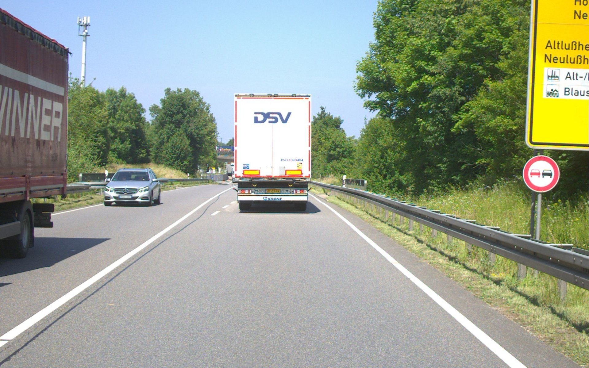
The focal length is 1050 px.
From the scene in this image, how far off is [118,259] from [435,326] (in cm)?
796

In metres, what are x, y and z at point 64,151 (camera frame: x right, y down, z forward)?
(-3.98, -0.49, 18.32)

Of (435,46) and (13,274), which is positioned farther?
(435,46)

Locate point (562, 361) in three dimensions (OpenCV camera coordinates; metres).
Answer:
(2.16, 1.44, 8.42)

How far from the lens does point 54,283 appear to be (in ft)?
43.9

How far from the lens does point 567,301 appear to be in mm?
11464

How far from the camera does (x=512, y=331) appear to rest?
1001 cm

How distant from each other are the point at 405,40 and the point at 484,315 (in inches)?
1595

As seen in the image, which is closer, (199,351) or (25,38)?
(199,351)

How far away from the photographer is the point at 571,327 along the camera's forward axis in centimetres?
1009

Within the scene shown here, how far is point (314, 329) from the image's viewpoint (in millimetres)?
9859

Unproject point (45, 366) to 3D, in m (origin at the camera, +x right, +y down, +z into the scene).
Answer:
(-1.87, 1.40, 7.98)

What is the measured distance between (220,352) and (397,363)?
1.47 meters

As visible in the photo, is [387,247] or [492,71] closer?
[387,247]

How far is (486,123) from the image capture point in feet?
132

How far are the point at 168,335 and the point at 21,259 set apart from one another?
25.8ft

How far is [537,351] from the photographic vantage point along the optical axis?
880 centimetres

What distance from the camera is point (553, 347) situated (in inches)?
360

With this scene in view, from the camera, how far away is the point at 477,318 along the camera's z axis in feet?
35.6

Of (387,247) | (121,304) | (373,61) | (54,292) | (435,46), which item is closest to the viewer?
(121,304)

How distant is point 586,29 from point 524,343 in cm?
891

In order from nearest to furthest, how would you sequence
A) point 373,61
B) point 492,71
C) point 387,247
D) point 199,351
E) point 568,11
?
point 199,351 → point 568,11 → point 387,247 → point 492,71 → point 373,61

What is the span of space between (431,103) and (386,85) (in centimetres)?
745
